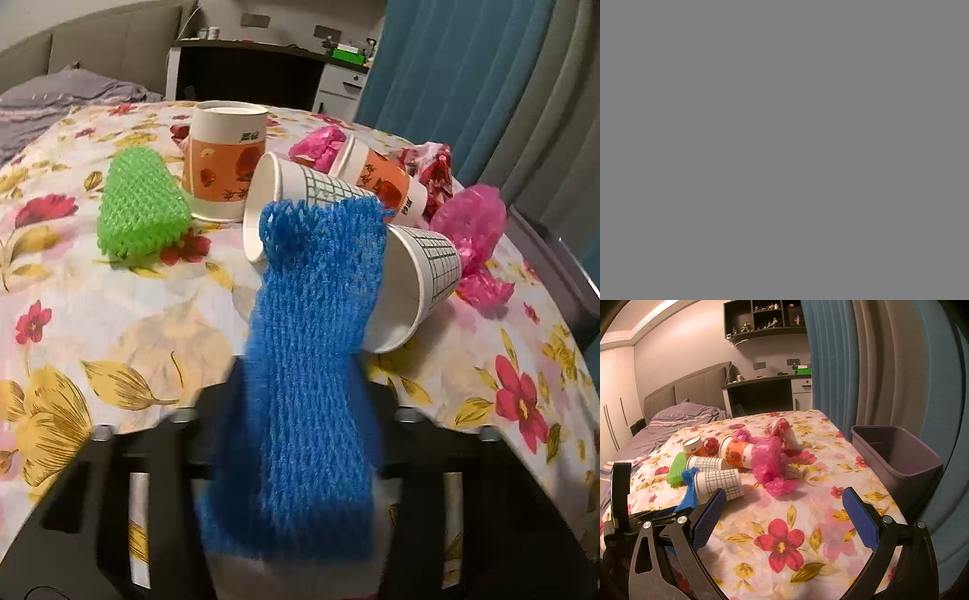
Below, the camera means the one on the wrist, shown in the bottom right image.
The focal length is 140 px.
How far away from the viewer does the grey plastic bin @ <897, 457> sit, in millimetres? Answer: 391 millimetres
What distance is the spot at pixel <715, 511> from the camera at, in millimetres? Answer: 88 millimetres
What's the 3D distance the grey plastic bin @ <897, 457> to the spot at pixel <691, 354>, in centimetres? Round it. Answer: 253 centimetres
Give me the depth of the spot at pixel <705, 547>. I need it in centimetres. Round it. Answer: 16 centimetres
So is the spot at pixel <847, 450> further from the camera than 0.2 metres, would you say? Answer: yes
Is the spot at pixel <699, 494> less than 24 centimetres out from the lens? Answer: yes
